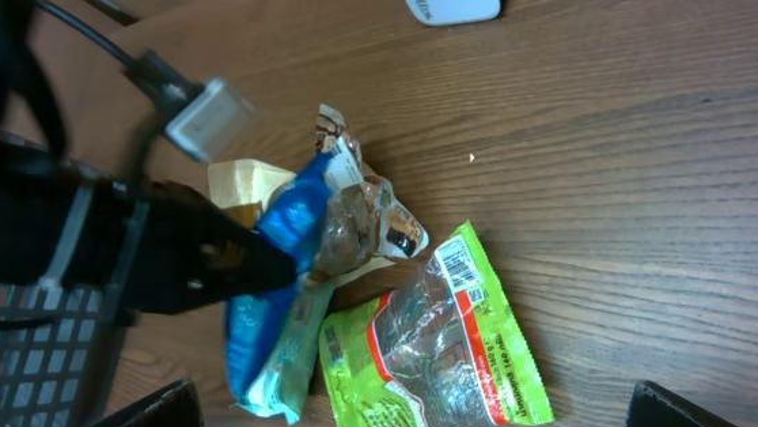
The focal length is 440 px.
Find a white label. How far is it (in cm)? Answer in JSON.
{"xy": [453, 253], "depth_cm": 32.7}
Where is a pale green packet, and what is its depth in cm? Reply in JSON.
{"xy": [429, 367], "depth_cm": 30.8}
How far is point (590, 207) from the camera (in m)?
0.316
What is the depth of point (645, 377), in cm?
27.6
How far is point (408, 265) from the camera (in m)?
0.384
